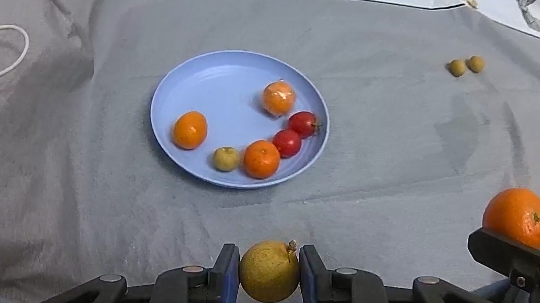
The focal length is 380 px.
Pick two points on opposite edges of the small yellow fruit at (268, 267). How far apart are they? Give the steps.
Physical size ≈ 2.3 cm
Edges: (268, 241), (268, 302)
Size in pixels = 302 - 241 = 61 px
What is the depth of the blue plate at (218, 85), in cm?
40.1
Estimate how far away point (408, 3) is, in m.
0.613
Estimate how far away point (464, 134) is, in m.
0.450
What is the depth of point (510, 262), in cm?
13.8
